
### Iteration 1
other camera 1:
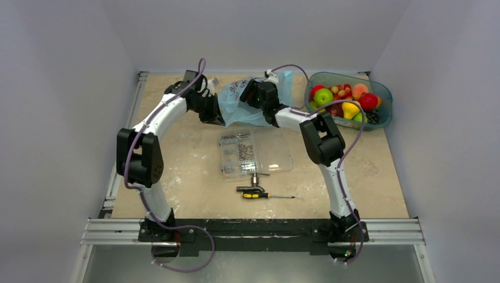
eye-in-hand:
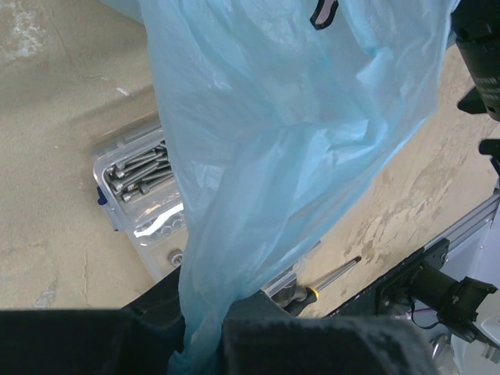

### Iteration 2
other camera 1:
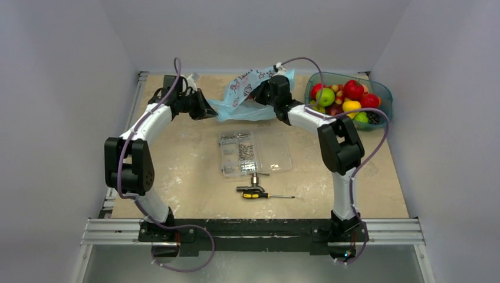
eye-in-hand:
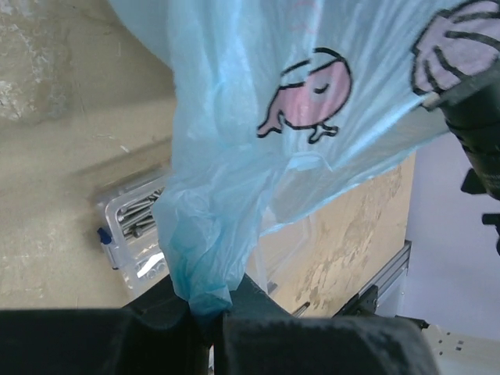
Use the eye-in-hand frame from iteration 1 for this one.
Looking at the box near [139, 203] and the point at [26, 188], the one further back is the box near [139, 203].
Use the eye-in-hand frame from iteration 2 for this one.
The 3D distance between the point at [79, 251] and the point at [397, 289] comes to 81.7 centimeters.
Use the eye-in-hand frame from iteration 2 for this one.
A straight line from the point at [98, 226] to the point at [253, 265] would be 19.4 centimeters long.
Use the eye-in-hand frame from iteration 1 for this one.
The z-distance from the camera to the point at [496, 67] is 16.8 centimeters.
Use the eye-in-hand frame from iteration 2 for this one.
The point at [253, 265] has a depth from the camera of 39.3 centimeters.
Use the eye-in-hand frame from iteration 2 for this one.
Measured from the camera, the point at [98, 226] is 25.3 centimeters away.
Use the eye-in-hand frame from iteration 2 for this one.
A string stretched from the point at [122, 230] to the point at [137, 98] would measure 10.2 centimeters.
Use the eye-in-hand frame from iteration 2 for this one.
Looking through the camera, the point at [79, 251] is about 24.6 centimeters away.
